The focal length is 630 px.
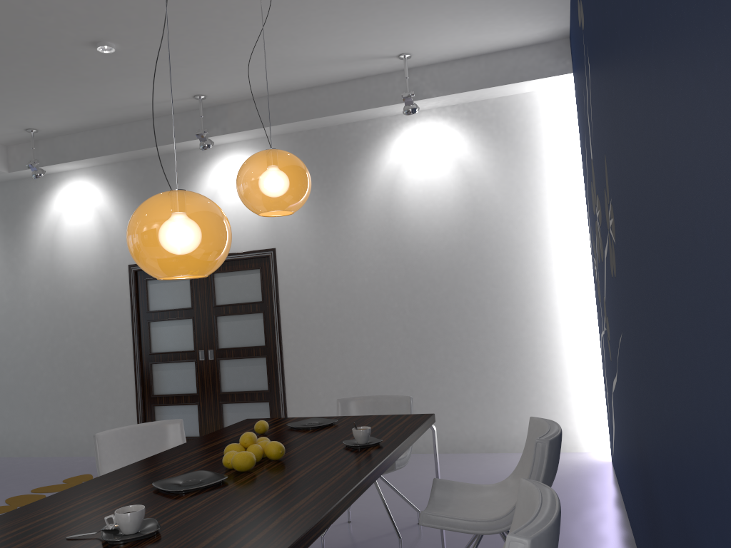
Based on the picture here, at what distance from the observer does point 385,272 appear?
6024 mm

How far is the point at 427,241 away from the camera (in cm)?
591

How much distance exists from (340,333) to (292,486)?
398 centimetres

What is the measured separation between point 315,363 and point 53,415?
325cm

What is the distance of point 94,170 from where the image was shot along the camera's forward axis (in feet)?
23.2

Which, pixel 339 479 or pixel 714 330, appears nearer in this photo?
pixel 714 330

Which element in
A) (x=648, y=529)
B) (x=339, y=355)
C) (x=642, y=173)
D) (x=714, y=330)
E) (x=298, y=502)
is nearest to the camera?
(x=714, y=330)

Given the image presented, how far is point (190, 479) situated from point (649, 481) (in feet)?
5.64

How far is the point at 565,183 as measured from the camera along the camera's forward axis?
5.56 meters

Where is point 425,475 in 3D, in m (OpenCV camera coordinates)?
(0.48, 1.63, 5.10)

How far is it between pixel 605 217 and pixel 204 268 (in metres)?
2.14

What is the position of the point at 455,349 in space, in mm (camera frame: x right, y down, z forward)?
(828, 690, 5803)

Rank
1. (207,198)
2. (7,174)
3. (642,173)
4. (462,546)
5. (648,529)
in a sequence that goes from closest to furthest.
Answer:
(642,173) → (207,198) → (648,529) → (462,546) → (7,174)

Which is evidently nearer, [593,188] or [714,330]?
[714,330]

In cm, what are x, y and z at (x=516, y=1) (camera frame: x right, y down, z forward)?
(109, -197, 458)

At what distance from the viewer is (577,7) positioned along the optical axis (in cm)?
388

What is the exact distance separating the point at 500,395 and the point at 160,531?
428 centimetres

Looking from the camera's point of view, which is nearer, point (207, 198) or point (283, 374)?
point (207, 198)

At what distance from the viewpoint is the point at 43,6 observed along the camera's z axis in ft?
13.5

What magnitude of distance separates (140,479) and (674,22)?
7.52 feet

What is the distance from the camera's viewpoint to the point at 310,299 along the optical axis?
6244 mm

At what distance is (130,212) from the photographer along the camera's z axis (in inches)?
272

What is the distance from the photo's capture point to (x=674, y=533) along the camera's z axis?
1.85 m
